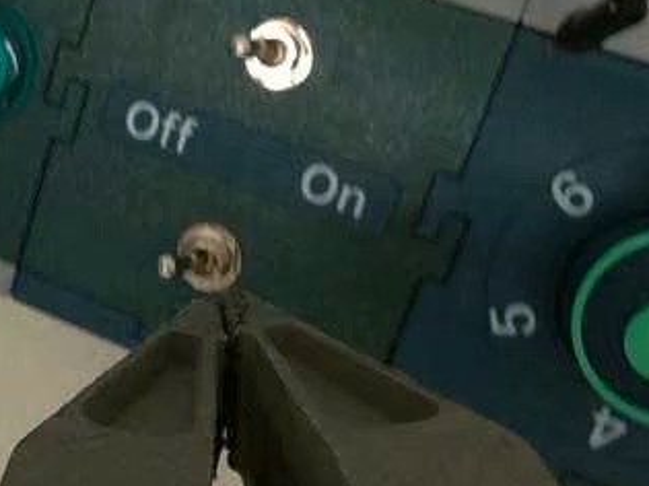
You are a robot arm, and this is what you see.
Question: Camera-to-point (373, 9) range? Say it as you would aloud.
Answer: twenty-one centimetres

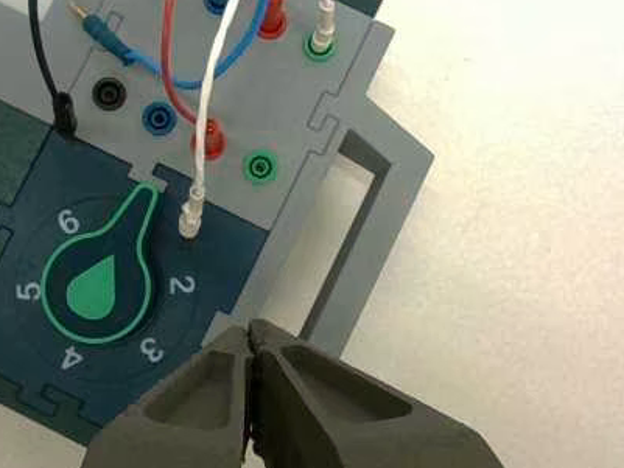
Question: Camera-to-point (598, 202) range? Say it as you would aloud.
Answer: thirty-six centimetres

